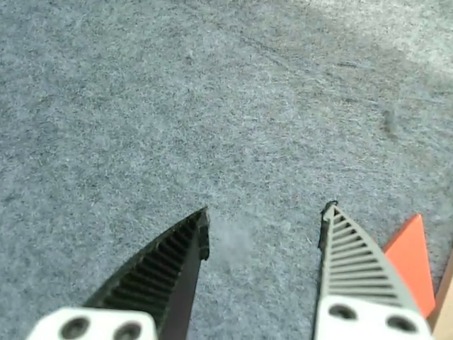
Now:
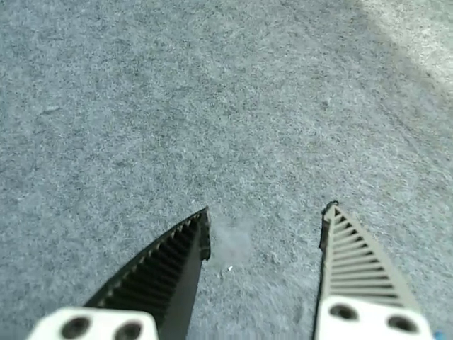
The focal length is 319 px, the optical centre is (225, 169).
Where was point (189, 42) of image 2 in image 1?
[35, 50]
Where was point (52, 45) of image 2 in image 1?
out of view
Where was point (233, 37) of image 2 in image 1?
[77, 27]
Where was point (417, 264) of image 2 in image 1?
[317, 173]
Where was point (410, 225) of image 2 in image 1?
[301, 140]
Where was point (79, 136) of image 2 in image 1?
out of view
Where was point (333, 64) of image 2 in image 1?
[184, 16]
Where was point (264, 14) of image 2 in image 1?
out of view
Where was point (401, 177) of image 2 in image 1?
[280, 99]
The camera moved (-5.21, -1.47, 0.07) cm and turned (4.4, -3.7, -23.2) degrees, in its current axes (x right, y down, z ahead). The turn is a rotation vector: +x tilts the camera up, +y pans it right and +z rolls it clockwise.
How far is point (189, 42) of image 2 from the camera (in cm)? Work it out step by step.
Match in image 1: (35, 50)
Lens distortion: small
With the camera's turn undone = (35, 50) rotated by (-4.4, 3.7, 23.2) degrees = (120, 23)
Parallax in x = 120 - 189 = -69 px
Pixels from centre = 120 - 225 = -105 px
Depth = (focal length * move right - pixels from centre * move ahead) / parallax = (319 * (-5.21) - (-105) * 0.07) / (-69) = (-1661.99 - (-7.35)) / (-69) = -1654.64 / (-69) = 24.0 cm
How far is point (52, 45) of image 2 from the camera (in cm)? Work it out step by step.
Match in image 1: out of view, so can't triangulate
Estimated depth ≈ 23.3 cm
